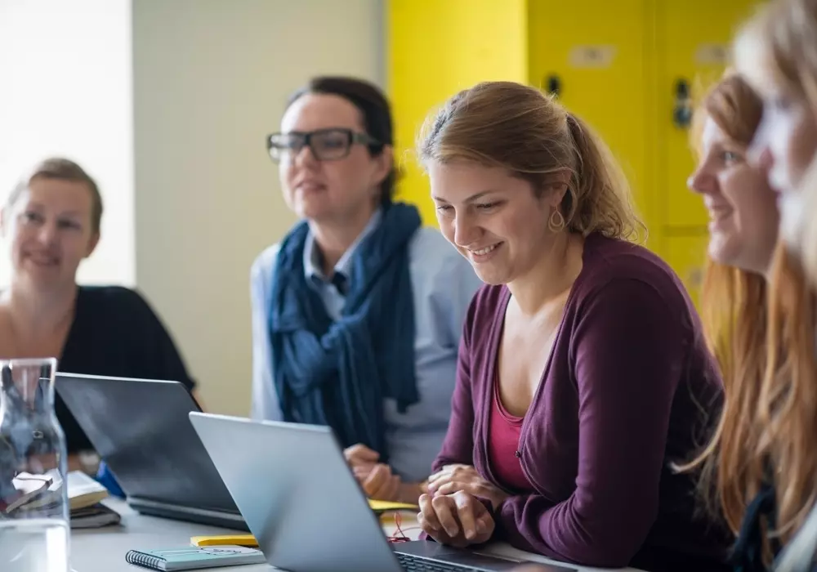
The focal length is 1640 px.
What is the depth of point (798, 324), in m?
1.582
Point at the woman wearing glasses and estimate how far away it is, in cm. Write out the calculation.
Pixel: (355, 293)
Edges: (326, 78), (385, 499)
Size in pixels = sqrt((385 - 326)^2 + (499 - 78)^2) = 425 px
Actual size: about 64.7 cm
Distance = focal length * actual size / size in pixels = 1640 * 64.7 / 425 = 249.7 cm
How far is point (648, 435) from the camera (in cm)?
172.3
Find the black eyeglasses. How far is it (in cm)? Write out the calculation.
Pixel: (319, 143)
Edges: (266, 145), (381, 143)
Size in pixels = sqrt((381 - 266)^2 + (145 - 143)^2) = 115 px
Actual size: about 17.6 cm
Distance = focal length * actual size / size in pixels = 1640 * 17.6 / 115 = 251.0 cm
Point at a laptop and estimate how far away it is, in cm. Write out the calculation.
Pixel: (151, 446)
Edges: (58, 373), (239, 529)
Size in pixels = sqrt((239 - 58)^2 + (529 - 373)^2) = 239 px
Actual size: about 27.8 cm
Distance = focal length * actual size / size in pixels = 1640 * 27.8 / 239 = 190.8 cm
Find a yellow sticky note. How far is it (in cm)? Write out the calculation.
Pixel: (225, 540)
Edges: (190, 540), (257, 541)
Size in pixels = sqrt((257 - 190)^2 + (541 - 540)^2) = 67 px
Actual size: about 7.4 cm
Distance = focal length * actual size / size in pixels = 1640 * 7.4 / 67 = 181.1 cm
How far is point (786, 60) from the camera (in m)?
1.483
